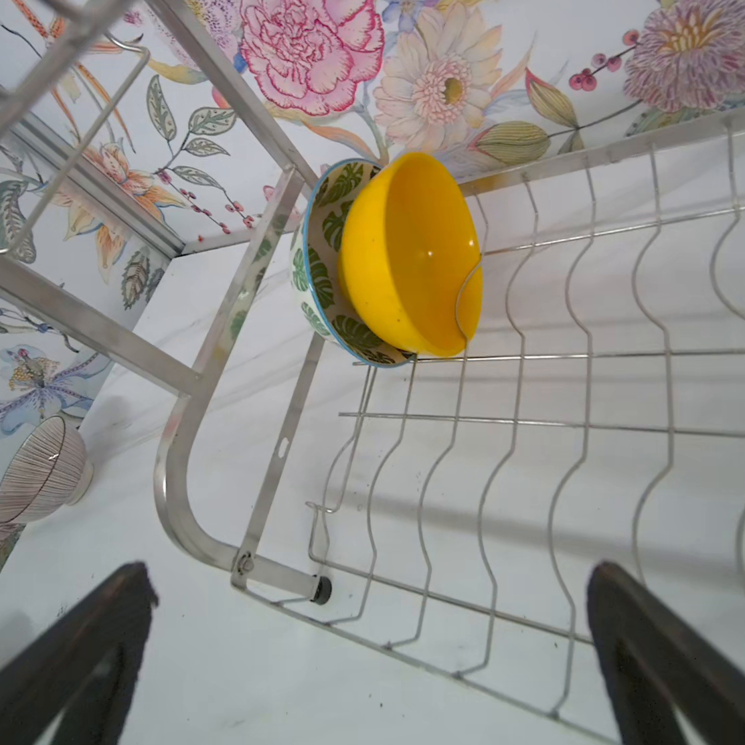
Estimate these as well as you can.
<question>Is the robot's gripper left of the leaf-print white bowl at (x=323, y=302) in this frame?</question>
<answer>No</answer>
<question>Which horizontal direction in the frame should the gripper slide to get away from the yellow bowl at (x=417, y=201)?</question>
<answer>Left</answer>
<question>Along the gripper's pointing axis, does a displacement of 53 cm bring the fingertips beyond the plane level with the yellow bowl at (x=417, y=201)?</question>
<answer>Yes</answer>
